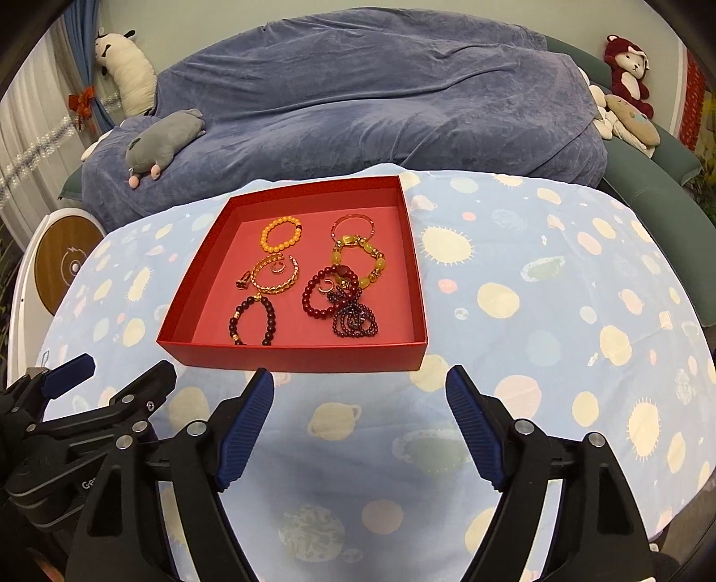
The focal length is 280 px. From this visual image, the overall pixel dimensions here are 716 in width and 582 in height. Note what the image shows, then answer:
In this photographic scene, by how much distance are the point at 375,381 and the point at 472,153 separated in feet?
2.694

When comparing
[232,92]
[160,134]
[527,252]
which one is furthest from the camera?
[232,92]

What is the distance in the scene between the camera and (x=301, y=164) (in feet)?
2.546

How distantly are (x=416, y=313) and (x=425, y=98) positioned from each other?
108.1cm

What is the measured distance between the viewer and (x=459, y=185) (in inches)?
15.47

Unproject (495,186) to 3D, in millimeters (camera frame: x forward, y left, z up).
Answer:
(389, -223, 189)

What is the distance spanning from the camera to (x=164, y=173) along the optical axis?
0.783 m

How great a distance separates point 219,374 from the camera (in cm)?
23.9

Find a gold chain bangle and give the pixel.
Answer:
(275, 273)

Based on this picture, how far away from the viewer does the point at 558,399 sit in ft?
0.617

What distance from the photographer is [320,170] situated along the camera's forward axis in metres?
0.792

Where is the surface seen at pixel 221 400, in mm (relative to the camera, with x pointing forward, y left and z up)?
(223, 128, -91)

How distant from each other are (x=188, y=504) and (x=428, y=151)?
906mm

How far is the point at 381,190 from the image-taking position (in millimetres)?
346

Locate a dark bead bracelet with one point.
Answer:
(253, 320)

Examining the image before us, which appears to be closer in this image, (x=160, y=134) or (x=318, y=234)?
(x=318, y=234)

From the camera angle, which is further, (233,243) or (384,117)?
(384,117)

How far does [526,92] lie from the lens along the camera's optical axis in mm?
737

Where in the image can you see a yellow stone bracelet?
(358,262)

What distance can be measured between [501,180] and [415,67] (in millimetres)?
889

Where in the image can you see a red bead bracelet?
(327, 291)

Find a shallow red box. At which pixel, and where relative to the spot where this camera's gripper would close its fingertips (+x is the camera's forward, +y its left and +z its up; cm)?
[291,356], offset (7.7, 5.3, -0.6)

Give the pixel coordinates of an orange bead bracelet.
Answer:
[281,233]
